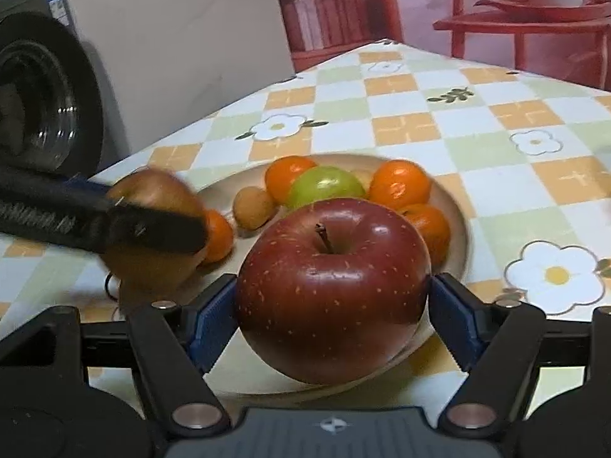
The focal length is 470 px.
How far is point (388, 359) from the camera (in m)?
0.12
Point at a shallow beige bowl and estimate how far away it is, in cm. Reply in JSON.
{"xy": [240, 376], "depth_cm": 19.8}
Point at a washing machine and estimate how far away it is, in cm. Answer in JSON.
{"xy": [7, 82], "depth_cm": 93.9}
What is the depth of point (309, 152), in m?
0.39
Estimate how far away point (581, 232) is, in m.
0.25
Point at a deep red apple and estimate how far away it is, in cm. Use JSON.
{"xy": [330, 297], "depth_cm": 11.2}
